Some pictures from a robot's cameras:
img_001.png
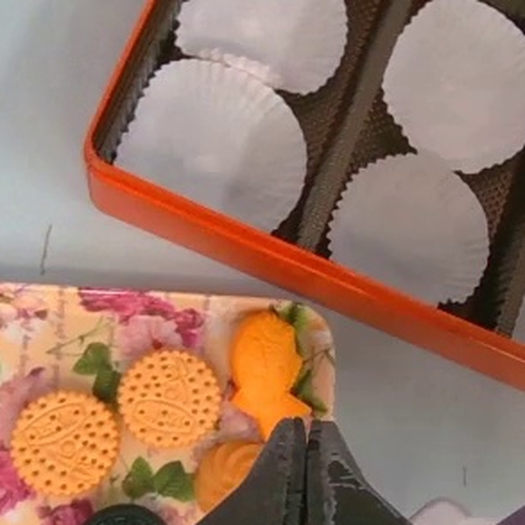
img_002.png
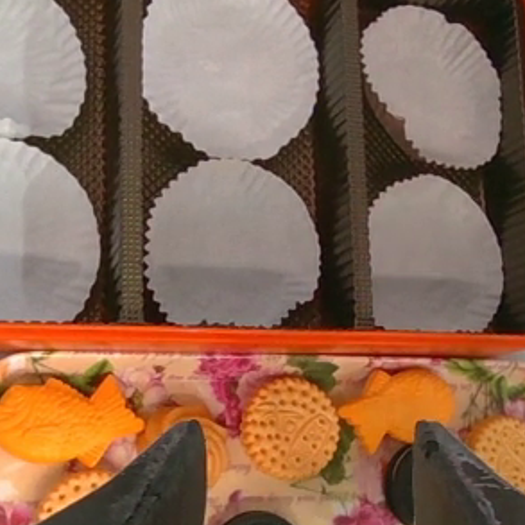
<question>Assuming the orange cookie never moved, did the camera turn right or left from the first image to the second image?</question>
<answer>Left.</answer>
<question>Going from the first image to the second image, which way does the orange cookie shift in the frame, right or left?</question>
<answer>Right.</answer>
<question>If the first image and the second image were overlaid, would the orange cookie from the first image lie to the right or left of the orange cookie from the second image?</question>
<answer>Left.</answer>
